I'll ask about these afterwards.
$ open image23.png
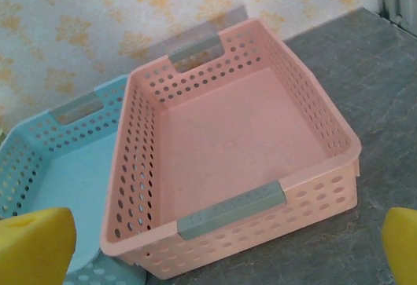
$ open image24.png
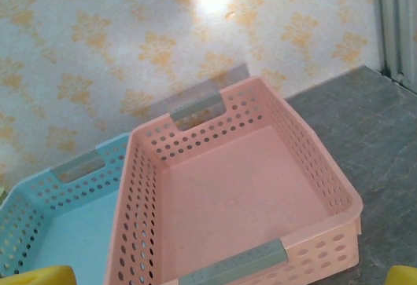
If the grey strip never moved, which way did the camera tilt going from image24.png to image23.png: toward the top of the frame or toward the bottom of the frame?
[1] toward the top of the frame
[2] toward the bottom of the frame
[2]

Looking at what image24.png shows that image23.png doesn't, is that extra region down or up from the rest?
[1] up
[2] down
[1]

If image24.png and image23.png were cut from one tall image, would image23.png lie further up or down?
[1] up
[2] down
[2]

